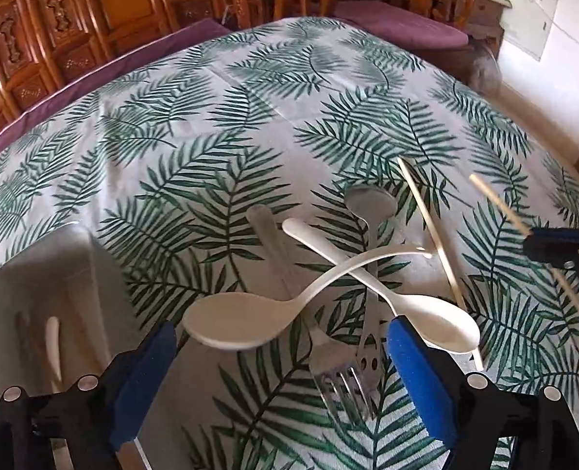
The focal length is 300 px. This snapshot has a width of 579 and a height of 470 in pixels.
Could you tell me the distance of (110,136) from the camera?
31.1 centimetres

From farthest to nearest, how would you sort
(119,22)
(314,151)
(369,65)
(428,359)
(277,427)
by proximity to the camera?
1. (119,22)
2. (369,65)
3. (314,151)
4. (277,427)
5. (428,359)

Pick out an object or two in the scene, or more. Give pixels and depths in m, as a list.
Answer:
- slotted metal utensil (372,347): 0.171 m
- wide cream spoon (241,323): 0.168 m
- slimmer cream spoon (438,318): 0.175 m
- leaf-print tablecloth (234,114): 0.313 m
- metal spoon (367,202): 0.232 m
- fork (341,381): 0.161 m

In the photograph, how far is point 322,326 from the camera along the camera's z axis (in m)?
0.182

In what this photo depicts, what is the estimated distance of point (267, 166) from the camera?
261 millimetres

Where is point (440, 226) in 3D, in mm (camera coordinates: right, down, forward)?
(122, -7, 220)

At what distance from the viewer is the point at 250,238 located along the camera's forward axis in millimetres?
220

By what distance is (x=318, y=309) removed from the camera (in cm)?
18.8

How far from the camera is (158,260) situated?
0.698 ft

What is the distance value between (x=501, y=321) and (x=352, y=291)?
118 millimetres

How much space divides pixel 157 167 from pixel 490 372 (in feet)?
1.095

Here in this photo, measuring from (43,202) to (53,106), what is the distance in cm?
71.7

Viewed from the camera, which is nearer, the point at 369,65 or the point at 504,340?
the point at 504,340

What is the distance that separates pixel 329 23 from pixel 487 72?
4.144 feet

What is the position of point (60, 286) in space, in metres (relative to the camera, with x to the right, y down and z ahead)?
(-0.191, 0.042, 0.193)

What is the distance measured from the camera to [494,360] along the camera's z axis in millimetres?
157

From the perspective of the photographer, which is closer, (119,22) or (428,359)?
(428,359)

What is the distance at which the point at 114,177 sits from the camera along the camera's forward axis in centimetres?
26.8
